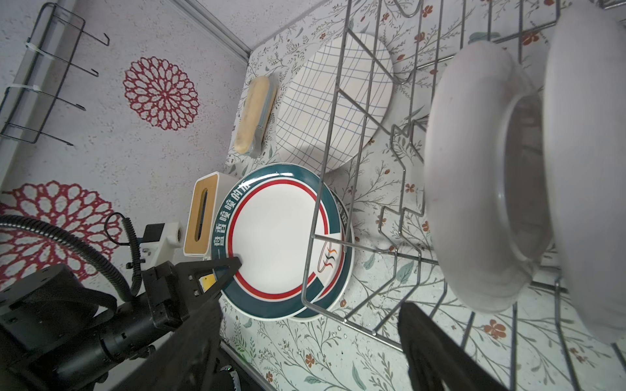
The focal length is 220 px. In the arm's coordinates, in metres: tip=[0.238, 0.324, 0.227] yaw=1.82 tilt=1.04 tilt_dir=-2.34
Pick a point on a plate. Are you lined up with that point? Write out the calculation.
Plate: pixel (303, 117)
Where the gripper would land if it went straight down: (435, 291)
Gap right in the image ≈ -0.180 m
Gap up in the image ≈ 0.298 m
Image right, in the arm's axes = (cos(yaw), sin(yaw)) = (cos(1.82), sin(1.82)) = (-0.247, 0.969)
Image up, in the arm's axes = (-sin(yaw), cos(yaw)) = (-0.969, -0.247)
Move = gap right × image right + gap up × image up = -0.180 × (-0.247, 0.969) + 0.298 × (-0.969, -0.247) = (-0.244, -0.248) m
New position = tip + move = (0.238, 0.324) + (-0.244, -0.248) = (-0.006, 0.076) m
Distance to move = √((-0.244)² + (-0.248)²) = 0.348 m
Lined up (within 0.02 m)? 0.348 ≥ 0.02, so no
